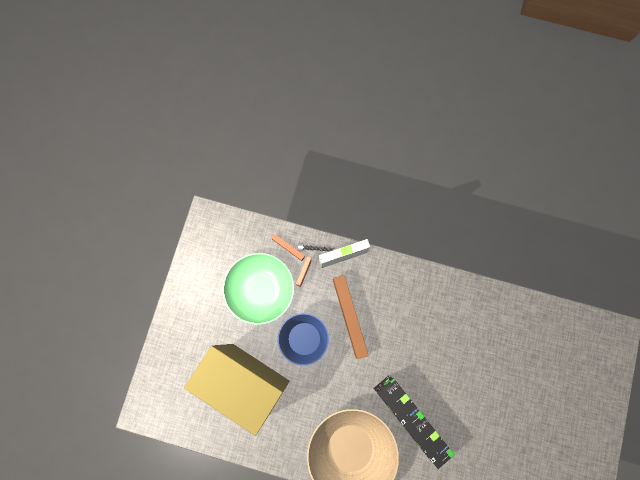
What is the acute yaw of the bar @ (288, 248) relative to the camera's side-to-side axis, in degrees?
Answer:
36 deg
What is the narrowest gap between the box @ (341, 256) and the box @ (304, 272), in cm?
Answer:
1.5 centimetres
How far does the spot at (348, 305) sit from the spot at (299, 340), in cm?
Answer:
12.9 centimetres
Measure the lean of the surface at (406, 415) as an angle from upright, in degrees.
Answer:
90 deg
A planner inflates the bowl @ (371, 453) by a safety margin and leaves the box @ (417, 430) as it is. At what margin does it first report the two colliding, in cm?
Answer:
2.5 centimetres
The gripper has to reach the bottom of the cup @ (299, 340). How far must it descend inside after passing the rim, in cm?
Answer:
7.7 centimetres
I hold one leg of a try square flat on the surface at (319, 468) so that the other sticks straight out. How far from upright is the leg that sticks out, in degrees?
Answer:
61 deg
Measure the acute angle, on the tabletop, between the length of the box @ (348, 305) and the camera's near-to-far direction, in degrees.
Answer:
17 deg
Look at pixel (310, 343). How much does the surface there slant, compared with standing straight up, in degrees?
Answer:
90 deg
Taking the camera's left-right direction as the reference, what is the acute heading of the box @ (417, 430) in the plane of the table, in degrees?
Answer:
51 deg
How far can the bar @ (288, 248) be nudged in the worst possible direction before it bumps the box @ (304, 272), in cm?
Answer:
0.8 centimetres
